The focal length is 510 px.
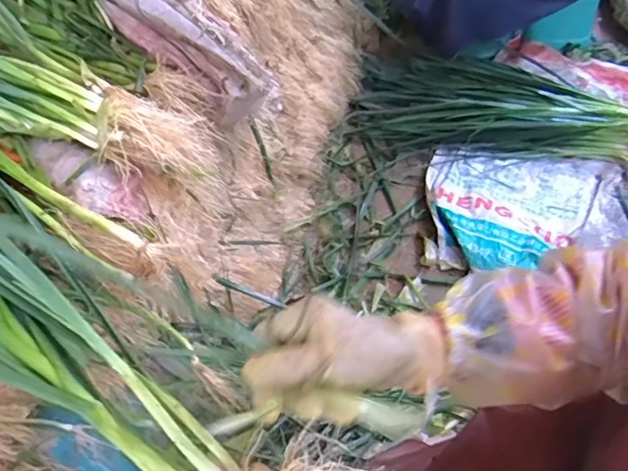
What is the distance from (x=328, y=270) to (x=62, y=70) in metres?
0.633

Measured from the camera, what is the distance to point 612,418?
438mm

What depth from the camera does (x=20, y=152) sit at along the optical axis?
0.593m

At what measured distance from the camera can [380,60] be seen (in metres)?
1.425

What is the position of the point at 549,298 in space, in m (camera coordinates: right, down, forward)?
(0.191, 0.051, 0.409)

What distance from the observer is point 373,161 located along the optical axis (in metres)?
1.297

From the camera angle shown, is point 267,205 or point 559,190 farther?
point 559,190

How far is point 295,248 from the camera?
1.129 meters

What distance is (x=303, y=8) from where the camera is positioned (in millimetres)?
1224

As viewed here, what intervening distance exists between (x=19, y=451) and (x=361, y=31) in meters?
1.280

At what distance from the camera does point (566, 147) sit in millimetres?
1237

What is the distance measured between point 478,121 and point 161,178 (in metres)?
0.863

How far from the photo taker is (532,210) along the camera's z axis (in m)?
1.160

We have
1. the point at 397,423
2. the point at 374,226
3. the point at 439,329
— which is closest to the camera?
the point at 397,423

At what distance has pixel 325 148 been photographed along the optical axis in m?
1.223

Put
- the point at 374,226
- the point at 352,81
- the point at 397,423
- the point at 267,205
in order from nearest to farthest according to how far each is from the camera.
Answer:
1. the point at 397,423
2. the point at 267,205
3. the point at 374,226
4. the point at 352,81

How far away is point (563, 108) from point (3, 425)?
1.266 meters

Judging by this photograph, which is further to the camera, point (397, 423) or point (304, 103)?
point (304, 103)

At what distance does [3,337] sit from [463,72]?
4.100ft

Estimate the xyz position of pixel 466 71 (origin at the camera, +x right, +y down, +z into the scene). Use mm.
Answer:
(412, -442, 1371)

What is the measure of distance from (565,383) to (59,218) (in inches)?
20.12

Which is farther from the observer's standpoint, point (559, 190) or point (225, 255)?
point (559, 190)

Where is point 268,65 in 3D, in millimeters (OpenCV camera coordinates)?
(-99, -368, 1119)
